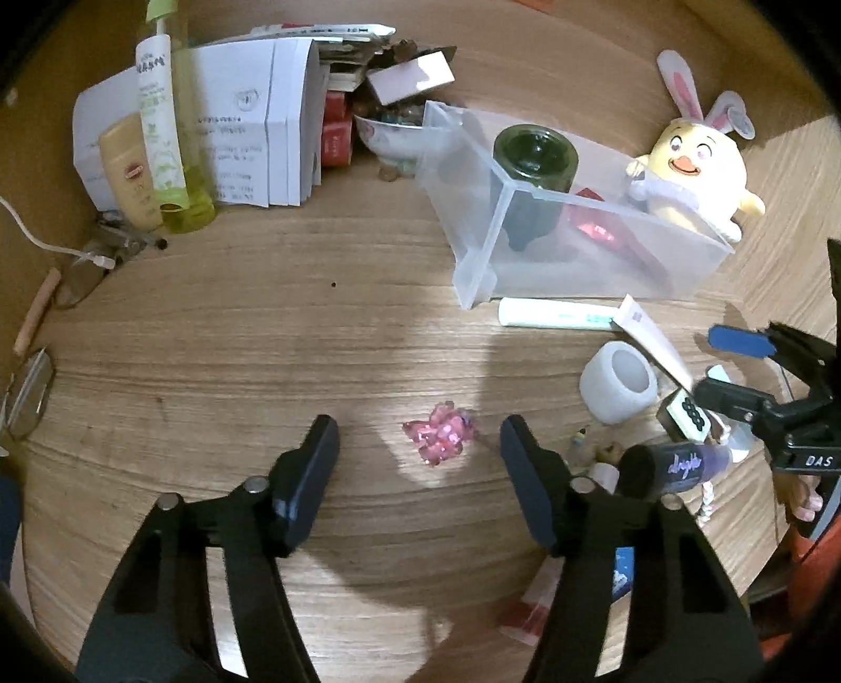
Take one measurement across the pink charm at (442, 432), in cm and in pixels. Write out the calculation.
Actual span: about 2.1 cm
Opposite edges: (431, 413), (456, 456)
Span in the image = sqrt((456 - 431)^2 + (456 - 413)^2) = 50 px
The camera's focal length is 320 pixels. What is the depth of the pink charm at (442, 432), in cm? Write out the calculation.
Distance = focal length * actual span / span in the image = 320 * 2.1 / 50 = 13.4 cm
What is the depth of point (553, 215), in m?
0.132
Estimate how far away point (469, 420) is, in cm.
13.7
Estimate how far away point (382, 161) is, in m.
0.278
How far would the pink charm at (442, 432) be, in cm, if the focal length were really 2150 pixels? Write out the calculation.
Distance = focal length * actual span / span in the image = 2150 * 2.1 / 50 = 90.3 cm
